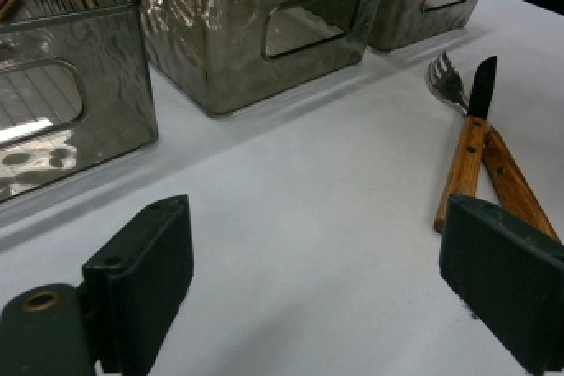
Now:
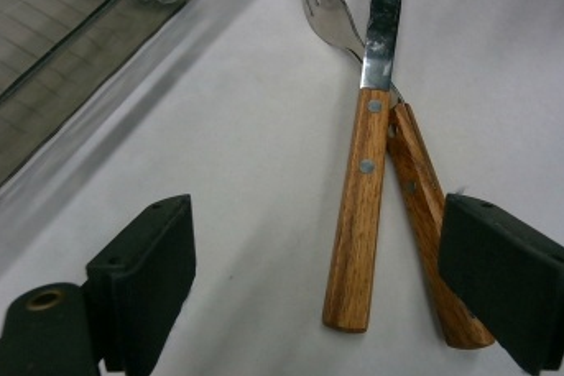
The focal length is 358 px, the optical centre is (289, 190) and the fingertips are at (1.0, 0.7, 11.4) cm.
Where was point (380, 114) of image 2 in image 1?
[481, 128]
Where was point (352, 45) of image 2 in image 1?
[461, 99]
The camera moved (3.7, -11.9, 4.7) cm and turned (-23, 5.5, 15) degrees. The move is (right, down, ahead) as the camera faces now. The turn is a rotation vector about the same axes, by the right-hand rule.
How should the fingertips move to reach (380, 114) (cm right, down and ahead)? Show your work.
Same point in image 1: (481, 128)
Lens distortion: small
Corrected for the turn = (481, 128) rotated by (23, -5.5, -15) degrees = (426, -87)
Parallax in y = -87 - 114 = -201 px
Pixels from centre = -87 - 190 = -277 px
Depth = (focal length · move down - pixels from centre · move ahead) / parallax = (358 · (-11.9) - (-277) · 4.7) / (-201) = (-4260.2 - (-1301.9)) / (-201) = -2958.3 / (-201) = 14.7 cm
Right of the camera = (x - centre x) · depth / focal length = (380 - 289) · 14.7 / 358 = 3.7 cm
Down from the camera = (y - centre y) · depth / focal length = (114 - 190) · 14.7 / 358 = -3.1 cm
From the fingertips = (right, down, depth) - fingertips = (3.7, -3.1, 14.7) - (1.0, 0.7, 11.4) = (2.7, -3.8, 3.3) cm
Would the fingertips close on that exact spot? no
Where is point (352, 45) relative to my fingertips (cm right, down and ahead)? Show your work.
Same point in image 1: (461, 99)
Lens distortion: small
Corrected for the turn = (461, 99) rotated by (23, -5.5, -15) degrees = (400, -123)
Parallax in y = -123 - 45 = -168 px
Pixels from centre = -123 - 190 = -313 px
Depth = (focal length · move down - pixels from centre · move ahead) / parallax = (358 · (-11.9) - (-313) · 4.7) / (-168) = (-4260.2 - (-1471.1)) / (-168) = -2789.1 / (-168) = 16.6 cm
Right of the camera = (x - centre x) · depth / focal length = (352 - 289) · 16.6 / 358 = 2.9 cm
Down from the camera = (y - centre y) · depth / focal length = (45 - 190) · 16.6 / 358 = -6.7 cm
From the fingertips = (right, down, depth) - fingertips = (2.9, -6.7, 16.6) - (1.0, 0.7, 11.4) = (1.9, -7.4, 5.2) cm
Would the fingertips close on that exact spot? no
